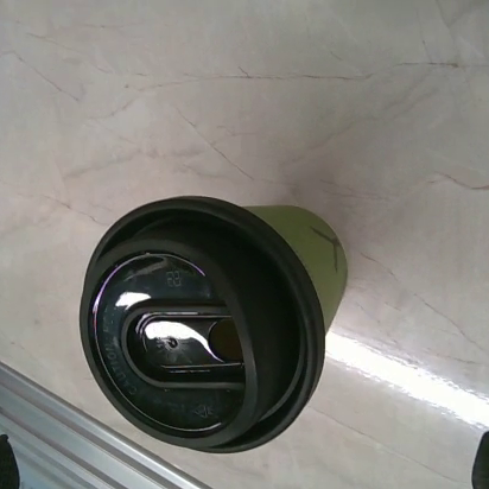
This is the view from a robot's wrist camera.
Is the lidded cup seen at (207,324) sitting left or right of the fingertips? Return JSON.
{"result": "left"}
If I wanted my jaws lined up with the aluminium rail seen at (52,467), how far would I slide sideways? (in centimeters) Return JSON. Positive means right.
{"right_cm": -15.6}
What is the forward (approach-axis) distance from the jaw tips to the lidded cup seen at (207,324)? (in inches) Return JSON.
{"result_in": 2.0}
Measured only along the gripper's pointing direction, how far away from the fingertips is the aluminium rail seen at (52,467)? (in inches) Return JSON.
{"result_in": 8.3}
